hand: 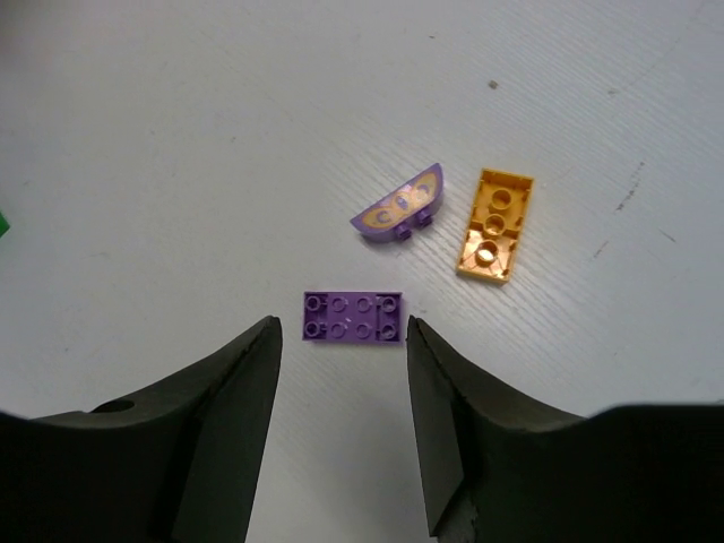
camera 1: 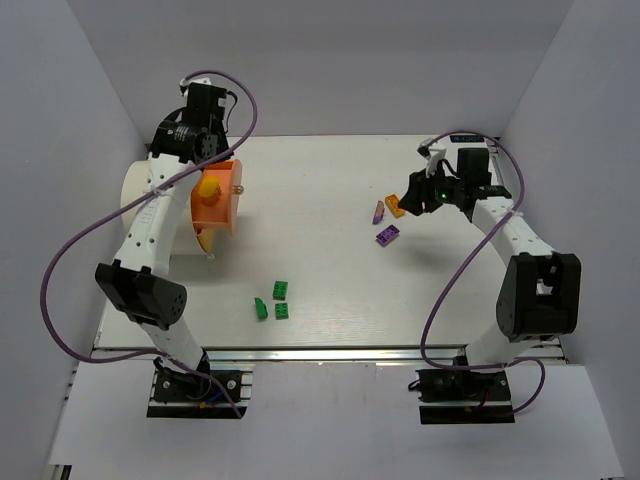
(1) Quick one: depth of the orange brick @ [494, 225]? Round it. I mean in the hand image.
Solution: 27 cm
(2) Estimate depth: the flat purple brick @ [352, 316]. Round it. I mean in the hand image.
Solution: 28 cm
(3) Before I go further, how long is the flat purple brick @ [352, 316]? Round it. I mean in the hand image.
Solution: 6 cm
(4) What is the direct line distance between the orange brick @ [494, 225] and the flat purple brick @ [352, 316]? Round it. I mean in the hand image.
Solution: 10 cm
